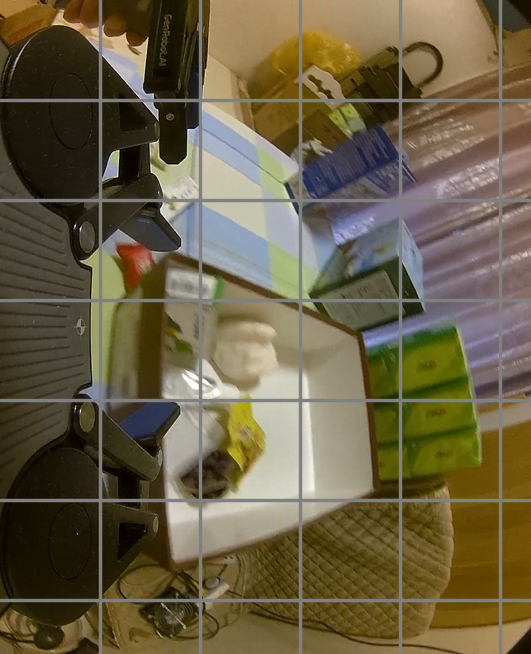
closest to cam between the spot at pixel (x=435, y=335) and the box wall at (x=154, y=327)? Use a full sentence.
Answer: Depth-wise, of the spot at pixel (x=435, y=335) and the box wall at (x=154, y=327), the nearer is the box wall at (x=154, y=327).
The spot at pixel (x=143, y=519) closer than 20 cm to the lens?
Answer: Yep
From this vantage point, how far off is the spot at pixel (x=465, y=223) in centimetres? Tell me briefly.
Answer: The depth of the spot at pixel (x=465, y=223) is 116 cm.
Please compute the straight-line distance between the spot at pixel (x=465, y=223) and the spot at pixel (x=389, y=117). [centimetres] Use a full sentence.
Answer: The distance of the spot at pixel (x=465, y=223) from the spot at pixel (x=389, y=117) is about 103 cm.
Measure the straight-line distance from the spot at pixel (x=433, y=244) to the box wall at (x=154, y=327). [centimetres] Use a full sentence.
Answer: The distance separating the spot at pixel (x=433, y=244) and the box wall at (x=154, y=327) is roughly 151 cm.
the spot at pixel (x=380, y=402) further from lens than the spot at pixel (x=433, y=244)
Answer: Nope
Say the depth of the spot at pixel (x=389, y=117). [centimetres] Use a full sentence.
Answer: The spot at pixel (x=389, y=117) lies at roughly 159 cm from the camera.
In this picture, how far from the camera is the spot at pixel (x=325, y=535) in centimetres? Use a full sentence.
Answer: The distance from the camera to the spot at pixel (x=325, y=535) is 54 cm.
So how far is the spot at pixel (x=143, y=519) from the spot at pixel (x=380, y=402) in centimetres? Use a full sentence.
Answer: From the spot at pixel (x=143, y=519) to the spot at pixel (x=380, y=402) it is 49 cm.
